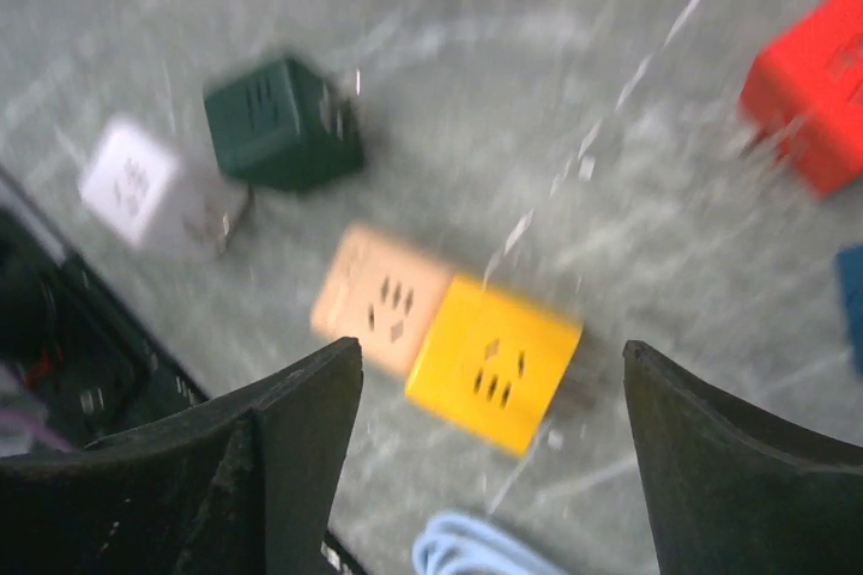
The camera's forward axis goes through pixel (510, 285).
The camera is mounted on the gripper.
Operator: With axes x right, y down, z forward, give the vector in inches that goes from the camera to the dark green cube socket.
Robot: -4.4, -2.8, 10.2
